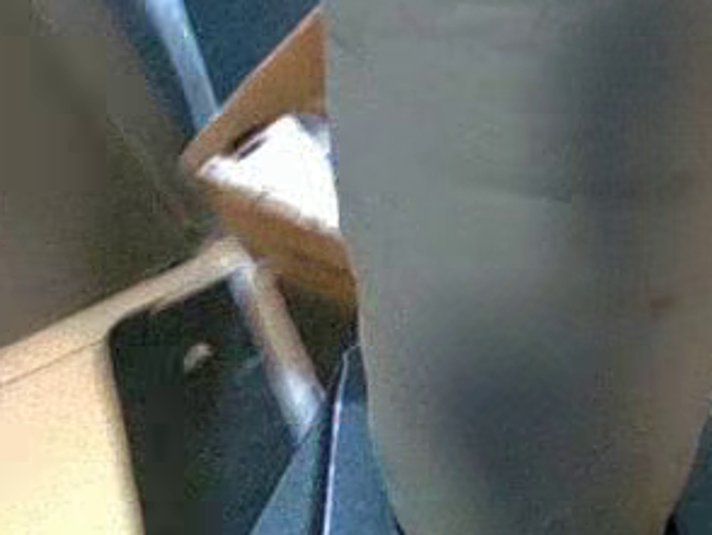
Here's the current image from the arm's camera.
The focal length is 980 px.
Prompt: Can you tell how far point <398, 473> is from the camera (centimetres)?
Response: 6.8

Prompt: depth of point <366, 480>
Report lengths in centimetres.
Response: 7.1

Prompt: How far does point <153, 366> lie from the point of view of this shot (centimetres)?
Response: 110.9

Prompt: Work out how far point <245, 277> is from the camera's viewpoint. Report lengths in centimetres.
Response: 114.4

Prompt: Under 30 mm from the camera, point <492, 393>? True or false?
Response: false

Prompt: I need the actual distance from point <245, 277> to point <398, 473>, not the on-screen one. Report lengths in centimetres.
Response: 108.3

